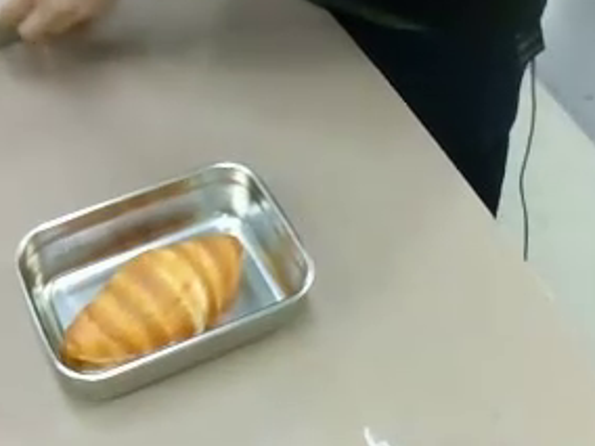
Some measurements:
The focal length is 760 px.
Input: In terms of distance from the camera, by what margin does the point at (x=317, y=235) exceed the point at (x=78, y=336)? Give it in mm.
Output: 101
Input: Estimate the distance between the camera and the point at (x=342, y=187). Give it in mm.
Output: 624
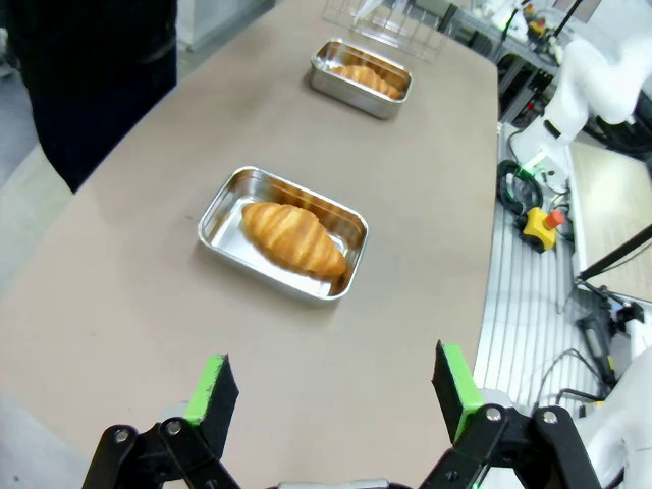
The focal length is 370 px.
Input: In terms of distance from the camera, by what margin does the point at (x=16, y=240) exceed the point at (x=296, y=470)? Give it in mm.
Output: 844
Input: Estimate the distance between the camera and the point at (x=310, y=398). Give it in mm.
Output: 394
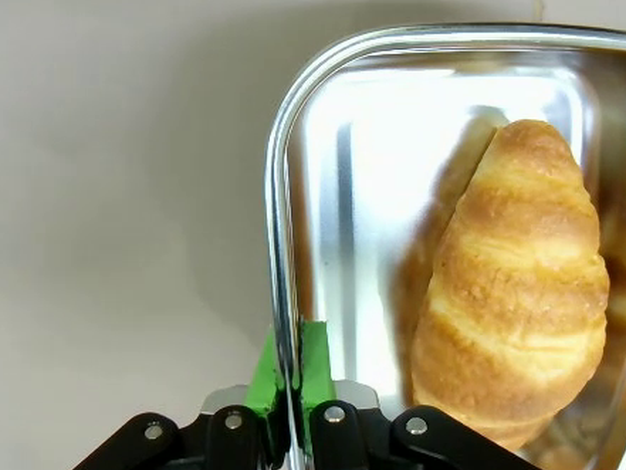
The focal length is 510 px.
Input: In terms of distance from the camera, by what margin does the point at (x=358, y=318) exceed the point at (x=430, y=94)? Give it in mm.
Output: 25
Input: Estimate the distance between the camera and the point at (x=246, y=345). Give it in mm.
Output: 208
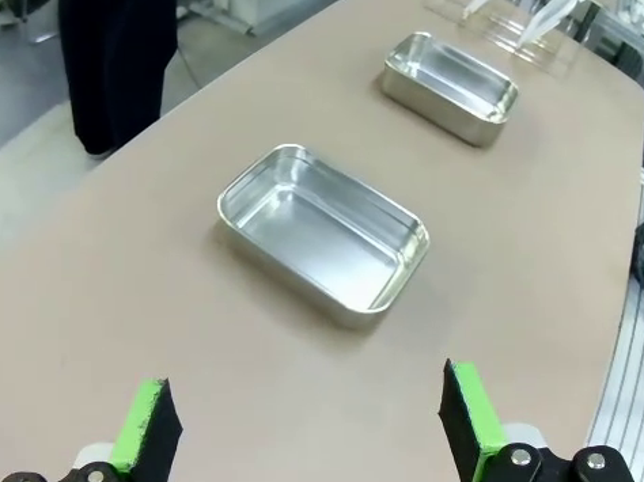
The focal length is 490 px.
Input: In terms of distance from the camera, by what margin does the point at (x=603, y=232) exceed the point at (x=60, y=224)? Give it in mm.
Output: 147
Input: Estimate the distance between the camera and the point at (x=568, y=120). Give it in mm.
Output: 736
